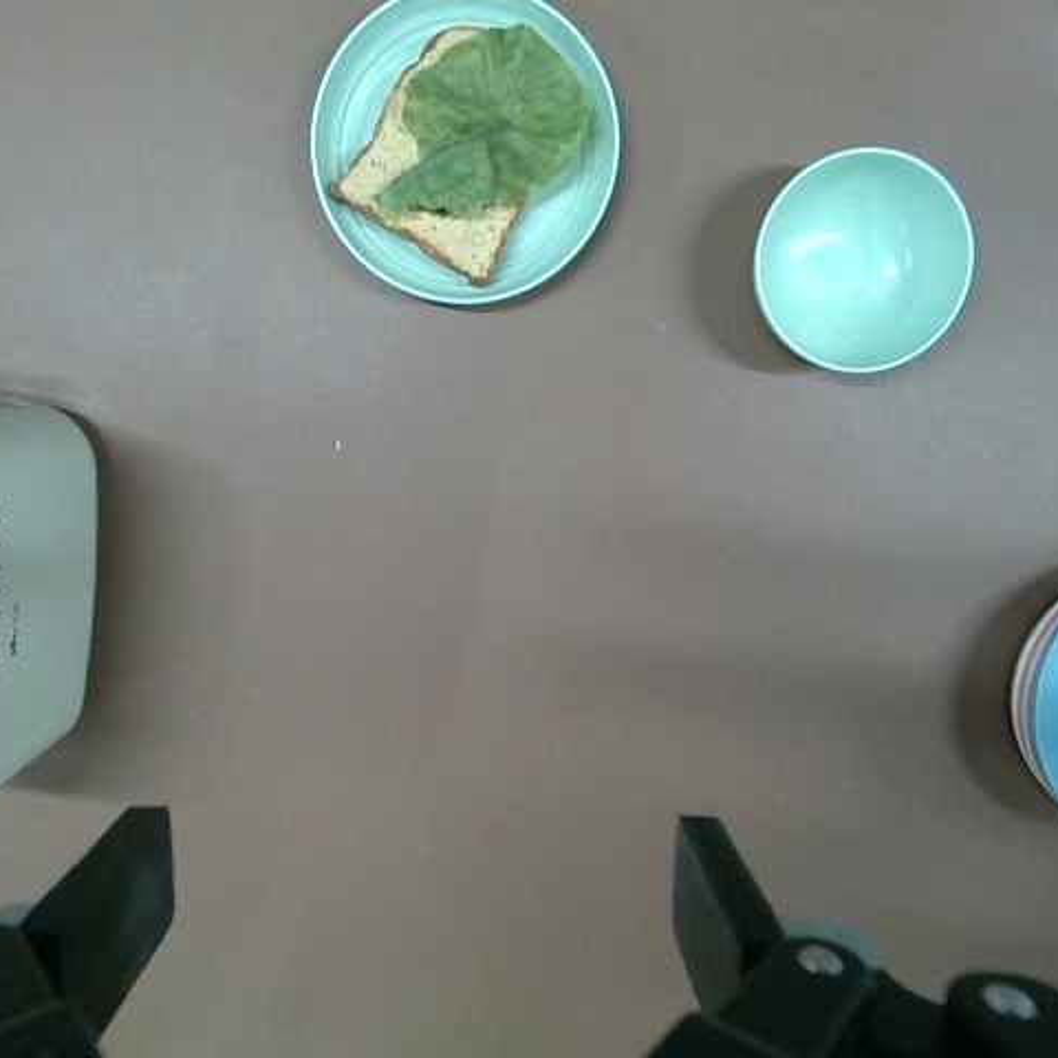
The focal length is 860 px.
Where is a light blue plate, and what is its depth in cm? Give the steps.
Pixel: (386, 42)
Edges: (311, 152), (618, 152)
Apparent size = 618 - 311 = 307 px
True size: about 20.0 cm
Depth = focal length * true size / apparent size = 860 * 20.0 / 307 = 56.0 cm
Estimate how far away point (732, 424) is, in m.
0.59
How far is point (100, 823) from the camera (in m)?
0.65
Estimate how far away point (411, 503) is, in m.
0.61
